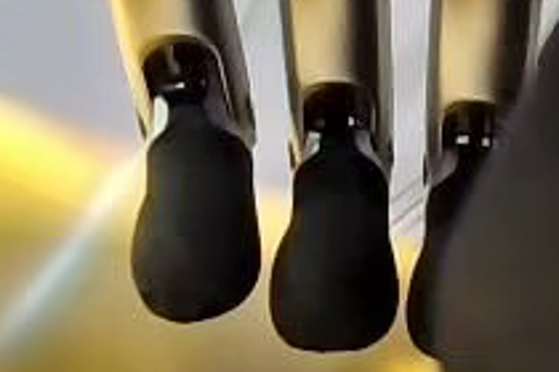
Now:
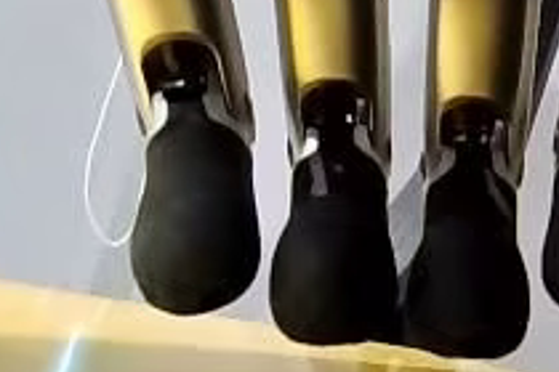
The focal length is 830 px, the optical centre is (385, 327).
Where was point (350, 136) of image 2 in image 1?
on the gripper
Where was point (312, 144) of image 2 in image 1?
on the gripper
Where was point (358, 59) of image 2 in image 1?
on the gripper
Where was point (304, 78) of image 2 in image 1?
on the gripper
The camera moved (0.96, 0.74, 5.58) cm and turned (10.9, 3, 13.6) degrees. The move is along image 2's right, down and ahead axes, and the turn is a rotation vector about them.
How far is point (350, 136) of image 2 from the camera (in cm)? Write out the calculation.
Same point in image 1: it moves with the camera, so can't triangulate
Depth by eye ≈ 14.6 cm
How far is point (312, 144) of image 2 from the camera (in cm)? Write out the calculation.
Same point in image 1: it moves with the camera, so can't triangulate
Depth by eye ≈ 14.4 cm
